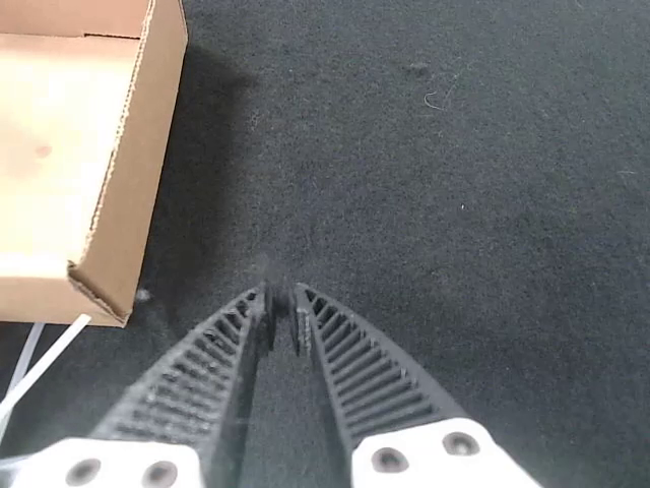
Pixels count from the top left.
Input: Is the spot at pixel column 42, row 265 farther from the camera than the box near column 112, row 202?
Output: No.
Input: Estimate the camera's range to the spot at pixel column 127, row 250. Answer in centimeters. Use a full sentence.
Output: The spot at pixel column 127, row 250 sits 16.7 cm from the camera.
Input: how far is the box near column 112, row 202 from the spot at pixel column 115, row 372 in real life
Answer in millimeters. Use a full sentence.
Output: The real-world distance between the spot at pixel column 115, row 372 and the box near column 112, row 202 is approximately 63 mm.
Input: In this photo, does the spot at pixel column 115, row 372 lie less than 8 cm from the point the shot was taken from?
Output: No.
